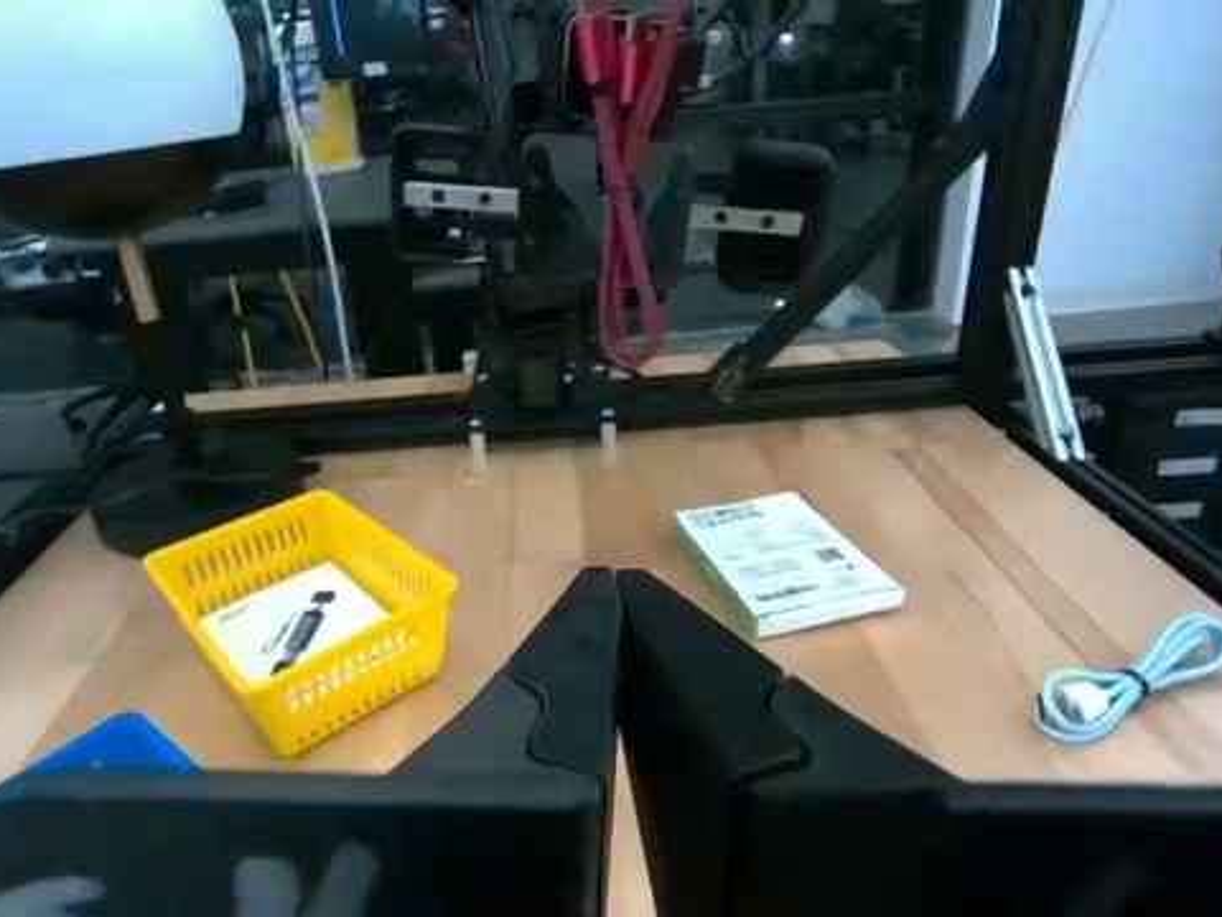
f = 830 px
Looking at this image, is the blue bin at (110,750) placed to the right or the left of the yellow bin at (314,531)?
left
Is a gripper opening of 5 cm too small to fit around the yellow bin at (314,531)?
yes
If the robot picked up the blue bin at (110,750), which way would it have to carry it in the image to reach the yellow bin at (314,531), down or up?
up
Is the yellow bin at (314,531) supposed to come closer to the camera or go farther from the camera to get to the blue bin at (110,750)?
closer
